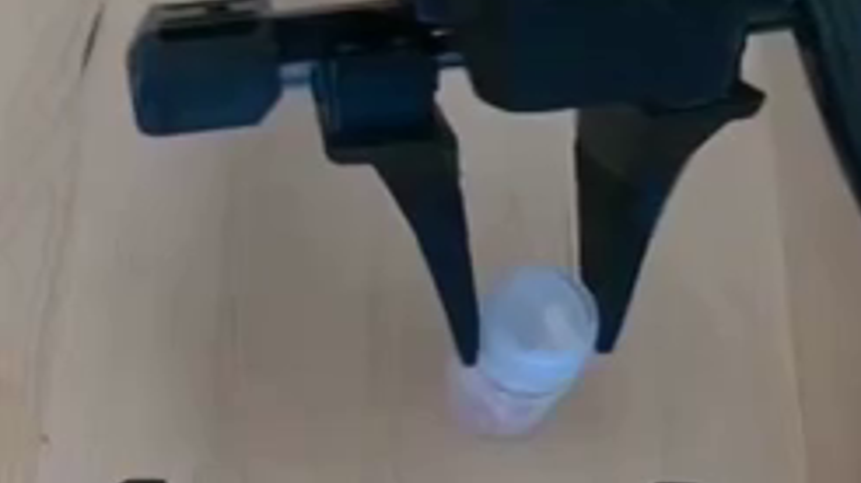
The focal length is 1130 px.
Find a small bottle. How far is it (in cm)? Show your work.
Position in the image: (540, 316)
Edge pixels: (482, 332), (572, 380)
Size in the image = sqrt((572 - 482)^2 + (380 - 332)^2) = 102 px
True size: about 2.6 cm
Distance = focal length * true size / size in the image = 1130 * 2.6 / 102 = 28.8 cm
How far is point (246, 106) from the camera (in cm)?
24.7
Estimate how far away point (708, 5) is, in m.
0.194
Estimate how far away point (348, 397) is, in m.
0.345
